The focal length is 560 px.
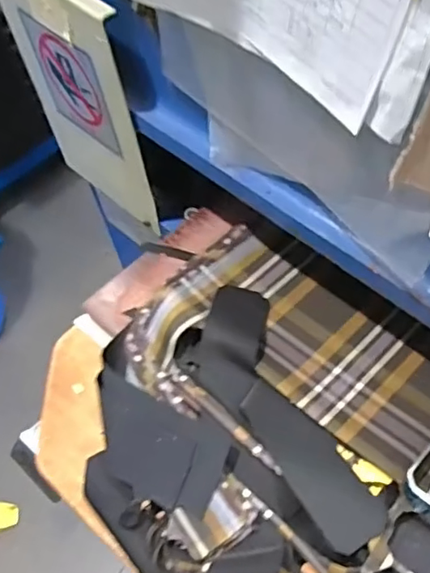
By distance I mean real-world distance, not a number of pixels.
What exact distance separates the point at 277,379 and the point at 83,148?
0.417 meters

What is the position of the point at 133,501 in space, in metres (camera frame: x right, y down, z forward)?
(-0.072, 0.191, 0.472)

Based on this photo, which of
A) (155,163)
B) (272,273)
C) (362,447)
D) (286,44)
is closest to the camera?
(286,44)

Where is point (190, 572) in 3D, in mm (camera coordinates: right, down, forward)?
(-21, 236, 425)

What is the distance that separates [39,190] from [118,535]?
1.668m

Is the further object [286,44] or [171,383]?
[171,383]

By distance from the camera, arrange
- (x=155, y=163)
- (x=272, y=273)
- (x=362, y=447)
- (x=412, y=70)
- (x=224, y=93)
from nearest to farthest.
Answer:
(x=412, y=70) < (x=362, y=447) < (x=224, y=93) < (x=272, y=273) < (x=155, y=163)

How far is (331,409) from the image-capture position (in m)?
0.483

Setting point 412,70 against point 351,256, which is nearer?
point 412,70

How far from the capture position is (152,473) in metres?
0.476

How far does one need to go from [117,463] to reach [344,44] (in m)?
0.369

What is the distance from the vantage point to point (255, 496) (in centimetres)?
45.8

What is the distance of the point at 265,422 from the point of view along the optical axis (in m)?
0.479

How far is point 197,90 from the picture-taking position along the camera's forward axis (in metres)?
0.534

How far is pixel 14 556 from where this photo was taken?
1.427 m

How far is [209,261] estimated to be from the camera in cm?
59.0

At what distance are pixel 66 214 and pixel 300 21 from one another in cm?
164.0

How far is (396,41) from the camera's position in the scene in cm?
34.9

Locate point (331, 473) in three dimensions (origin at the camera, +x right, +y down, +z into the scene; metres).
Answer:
(0.100, 0.161, 0.447)

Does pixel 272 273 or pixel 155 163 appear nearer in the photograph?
pixel 272 273

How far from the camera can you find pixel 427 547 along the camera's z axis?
0.402 m

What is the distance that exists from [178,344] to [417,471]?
0.819ft

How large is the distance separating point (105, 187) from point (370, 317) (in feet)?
1.335
